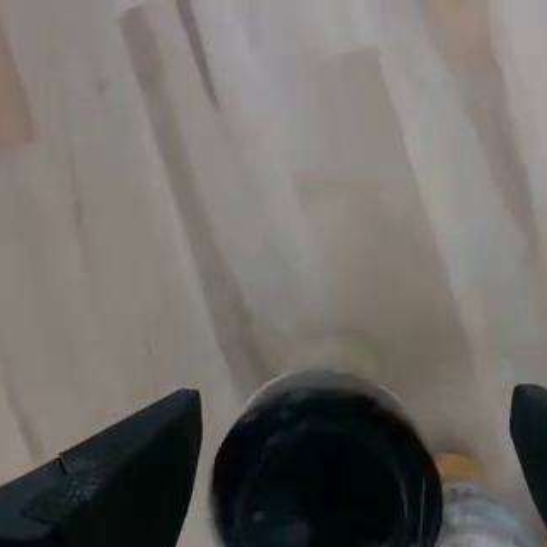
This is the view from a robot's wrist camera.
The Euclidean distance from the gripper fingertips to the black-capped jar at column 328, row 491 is 1.8 centimeters.
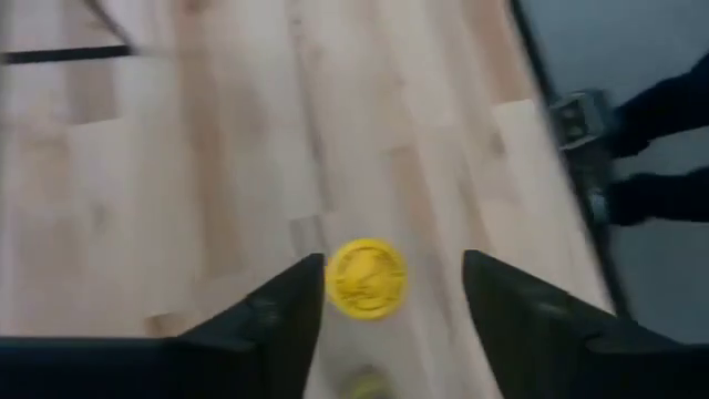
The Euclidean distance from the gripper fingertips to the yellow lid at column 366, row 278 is 10.4 centimeters.
